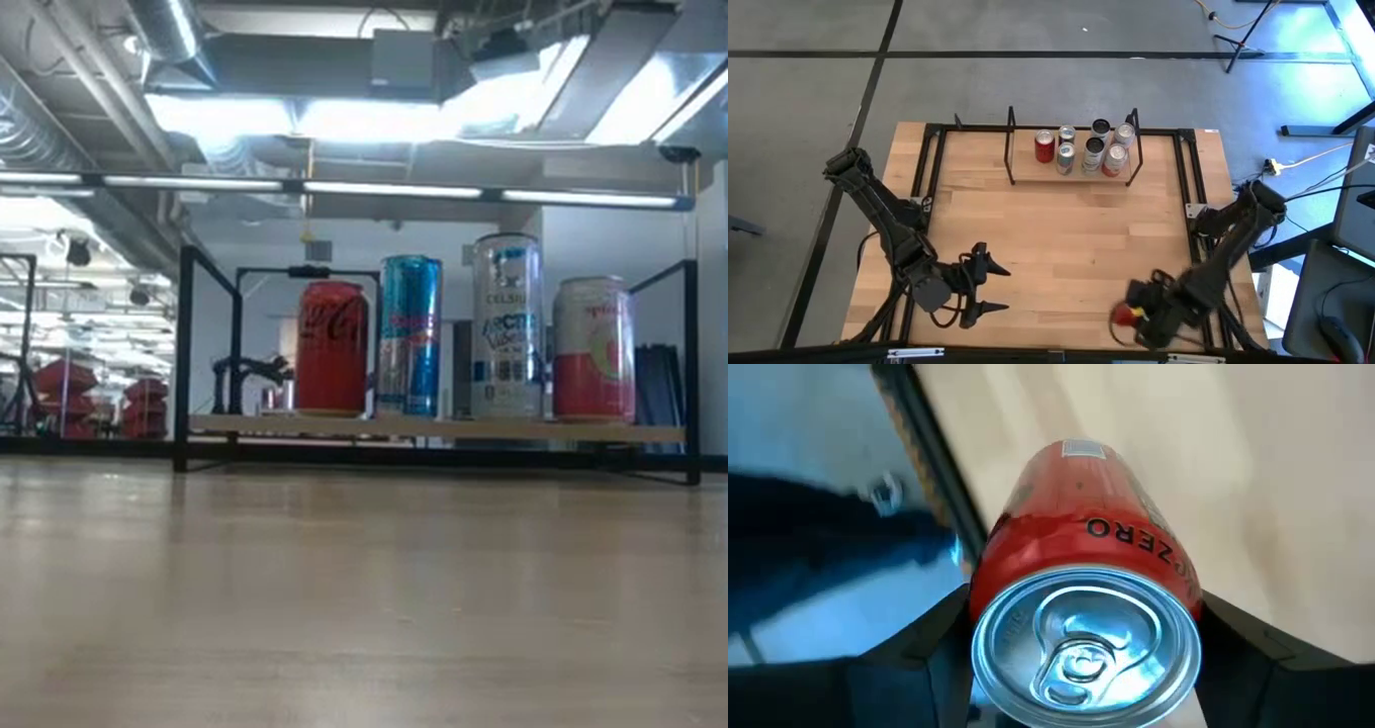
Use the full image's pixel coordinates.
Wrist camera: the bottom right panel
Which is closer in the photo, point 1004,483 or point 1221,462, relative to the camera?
point 1221,462

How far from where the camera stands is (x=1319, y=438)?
20.0cm

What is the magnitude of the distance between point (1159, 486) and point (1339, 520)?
4.43 inches

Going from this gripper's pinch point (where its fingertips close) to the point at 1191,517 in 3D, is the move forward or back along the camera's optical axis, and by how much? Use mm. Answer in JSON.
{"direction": "forward", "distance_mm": 118}

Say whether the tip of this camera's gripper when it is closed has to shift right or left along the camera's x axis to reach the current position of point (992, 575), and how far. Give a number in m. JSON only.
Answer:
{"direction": "left", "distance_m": 0.024}

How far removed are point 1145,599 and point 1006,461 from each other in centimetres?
20.3

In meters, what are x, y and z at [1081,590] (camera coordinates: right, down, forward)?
(0.006, 0.009, 0.070)

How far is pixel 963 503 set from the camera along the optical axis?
0.859 ft

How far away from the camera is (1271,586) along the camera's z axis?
223 mm

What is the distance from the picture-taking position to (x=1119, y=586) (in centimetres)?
6.9

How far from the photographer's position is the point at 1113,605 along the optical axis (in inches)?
2.85

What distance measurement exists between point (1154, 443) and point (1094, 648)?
0.608 feet

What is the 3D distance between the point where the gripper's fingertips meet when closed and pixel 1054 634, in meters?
0.04

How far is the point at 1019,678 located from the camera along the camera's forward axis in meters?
0.08

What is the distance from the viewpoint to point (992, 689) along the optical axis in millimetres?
80

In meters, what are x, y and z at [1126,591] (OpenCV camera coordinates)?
(0.016, 0.009, 0.070)

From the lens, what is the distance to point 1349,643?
0.717 ft

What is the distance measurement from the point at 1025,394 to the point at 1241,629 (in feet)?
0.71

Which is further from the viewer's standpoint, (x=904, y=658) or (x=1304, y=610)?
(x=1304, y=610)

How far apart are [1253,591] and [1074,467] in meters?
0.19

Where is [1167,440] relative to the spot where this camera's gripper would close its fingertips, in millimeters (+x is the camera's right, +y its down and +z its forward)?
(67, -90, 112)

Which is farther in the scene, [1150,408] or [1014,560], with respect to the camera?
[1150,408]

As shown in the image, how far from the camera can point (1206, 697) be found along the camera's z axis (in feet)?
0.30

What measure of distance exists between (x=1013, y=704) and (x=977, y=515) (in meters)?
0.20

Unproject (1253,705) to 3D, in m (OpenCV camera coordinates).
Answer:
(0.045, 0.036, 0.074)
